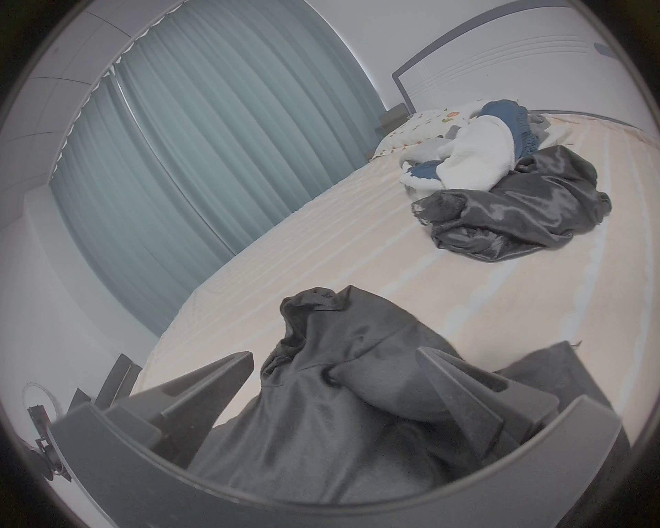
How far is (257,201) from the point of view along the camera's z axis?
127.7cm

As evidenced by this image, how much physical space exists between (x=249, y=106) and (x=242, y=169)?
0.483 m

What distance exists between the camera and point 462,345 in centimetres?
10.7

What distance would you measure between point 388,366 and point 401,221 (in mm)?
236

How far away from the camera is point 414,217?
0.898ft

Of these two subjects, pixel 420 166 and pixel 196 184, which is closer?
pixel 420 166

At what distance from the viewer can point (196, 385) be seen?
0.049m

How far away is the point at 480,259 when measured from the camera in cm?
14.7

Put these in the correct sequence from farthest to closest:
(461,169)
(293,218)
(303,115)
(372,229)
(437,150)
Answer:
1. (303,115)
2. (293,218)
3. (372,229)
4. (437,150)
5. (461,169)

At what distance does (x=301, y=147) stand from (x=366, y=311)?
1.391 m

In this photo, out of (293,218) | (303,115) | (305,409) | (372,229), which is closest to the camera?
(305,409)

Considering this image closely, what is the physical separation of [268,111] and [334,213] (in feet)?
3.820

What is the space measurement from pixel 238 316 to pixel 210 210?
1262mm

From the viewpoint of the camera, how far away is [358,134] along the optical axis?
1252mm

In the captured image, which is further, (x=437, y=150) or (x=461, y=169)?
(x=437, y=150)

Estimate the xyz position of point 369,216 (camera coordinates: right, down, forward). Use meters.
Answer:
(0.086, -0.103, 0.375)

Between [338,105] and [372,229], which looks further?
[338,105]

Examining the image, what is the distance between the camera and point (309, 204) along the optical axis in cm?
95.4

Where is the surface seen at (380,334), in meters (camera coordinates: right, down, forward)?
(0.042, 0.058, 0.139)

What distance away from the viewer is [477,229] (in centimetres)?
14.4

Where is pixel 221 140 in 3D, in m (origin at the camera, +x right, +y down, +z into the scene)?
(-0.796, -0.912, 1.027)

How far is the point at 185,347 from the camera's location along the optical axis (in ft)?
1.342

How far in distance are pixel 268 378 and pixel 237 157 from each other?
1.449 metres
